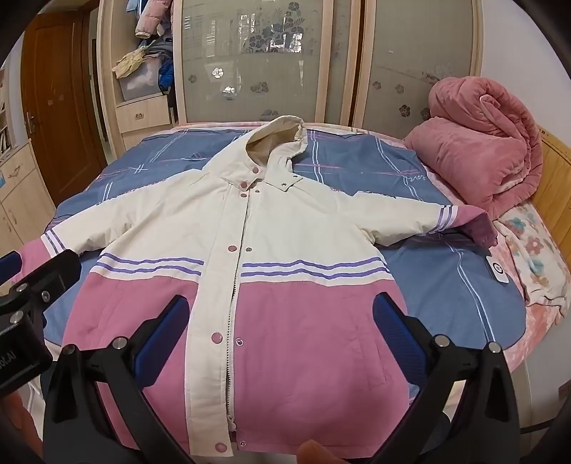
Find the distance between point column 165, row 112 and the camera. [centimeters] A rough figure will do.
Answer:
101 centimeters.
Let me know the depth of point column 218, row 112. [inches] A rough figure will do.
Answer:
40 inches.
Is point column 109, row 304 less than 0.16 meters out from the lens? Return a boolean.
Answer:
False
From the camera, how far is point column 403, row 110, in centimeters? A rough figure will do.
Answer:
97 centimeters.
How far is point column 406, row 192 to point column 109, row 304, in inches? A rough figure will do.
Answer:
29 inches.
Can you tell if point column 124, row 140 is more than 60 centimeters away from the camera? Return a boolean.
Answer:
True
